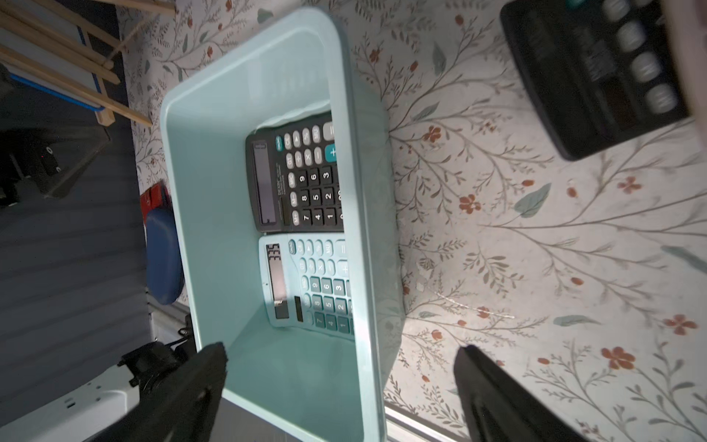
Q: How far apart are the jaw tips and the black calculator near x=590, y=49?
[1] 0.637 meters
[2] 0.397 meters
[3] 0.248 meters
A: 3
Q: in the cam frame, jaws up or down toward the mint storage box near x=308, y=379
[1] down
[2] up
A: 1
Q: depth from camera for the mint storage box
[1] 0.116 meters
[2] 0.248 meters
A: 2
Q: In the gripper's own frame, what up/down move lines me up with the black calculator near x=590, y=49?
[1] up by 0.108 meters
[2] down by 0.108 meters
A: 1
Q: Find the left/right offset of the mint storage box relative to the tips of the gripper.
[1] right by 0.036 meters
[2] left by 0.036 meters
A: 2
